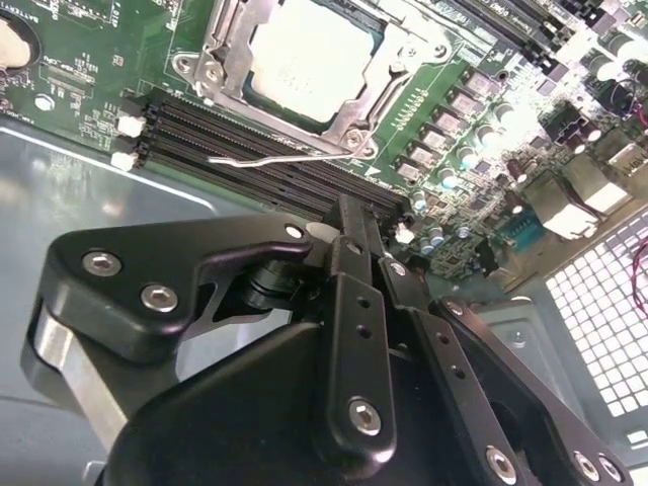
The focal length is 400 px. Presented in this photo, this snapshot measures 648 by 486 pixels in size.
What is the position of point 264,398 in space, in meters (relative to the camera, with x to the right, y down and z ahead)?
(-0.010, 0.026, 0.066)

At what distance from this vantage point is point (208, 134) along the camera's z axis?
7.74 inches

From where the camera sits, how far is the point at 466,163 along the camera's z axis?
202 mm

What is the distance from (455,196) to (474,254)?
5.4 cm

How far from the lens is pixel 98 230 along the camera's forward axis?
75 millimetres

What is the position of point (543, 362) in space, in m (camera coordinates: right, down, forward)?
(0.109, 0.060, 0.196)

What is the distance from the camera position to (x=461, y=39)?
16.8 cm

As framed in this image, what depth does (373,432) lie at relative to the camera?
61 millimetres

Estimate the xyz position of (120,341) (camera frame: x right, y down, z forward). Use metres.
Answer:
(-0.033, 0.017, 0.066)

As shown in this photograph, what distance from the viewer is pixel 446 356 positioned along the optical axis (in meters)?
0.09

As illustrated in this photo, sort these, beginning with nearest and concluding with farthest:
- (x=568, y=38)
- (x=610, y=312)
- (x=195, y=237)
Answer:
1. (x=195, y=237)
2. (x=568, y=38)
3. (x=610, y=312)

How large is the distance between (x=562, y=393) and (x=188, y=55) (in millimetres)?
227

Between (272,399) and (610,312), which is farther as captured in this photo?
(610,312)

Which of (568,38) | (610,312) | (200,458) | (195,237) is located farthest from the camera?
(610,312)

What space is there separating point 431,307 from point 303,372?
0.06 metres

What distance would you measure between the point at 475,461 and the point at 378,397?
0.02 meters

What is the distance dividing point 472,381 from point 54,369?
82 mm

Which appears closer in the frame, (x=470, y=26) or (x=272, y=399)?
(x=272, y=399)

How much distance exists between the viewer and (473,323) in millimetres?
114

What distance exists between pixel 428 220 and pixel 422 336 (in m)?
0.16

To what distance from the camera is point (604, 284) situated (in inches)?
7.63

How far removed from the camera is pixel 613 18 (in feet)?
0.48

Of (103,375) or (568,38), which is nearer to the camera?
(103,375)
